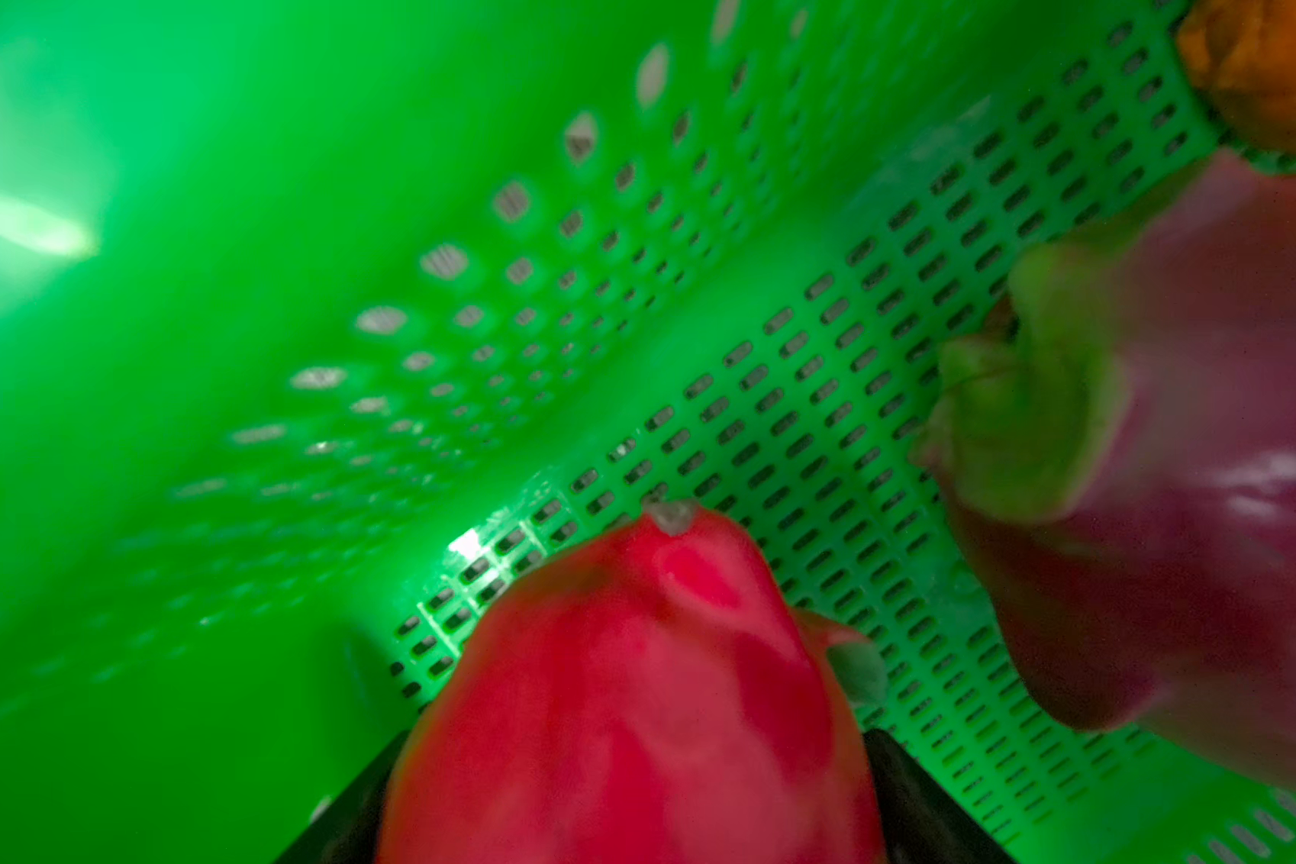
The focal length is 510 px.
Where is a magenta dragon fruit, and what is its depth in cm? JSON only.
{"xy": [630, 715], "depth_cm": 6.3}
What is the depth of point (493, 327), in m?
0.069
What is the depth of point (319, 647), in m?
0.122
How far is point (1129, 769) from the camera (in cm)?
14.8
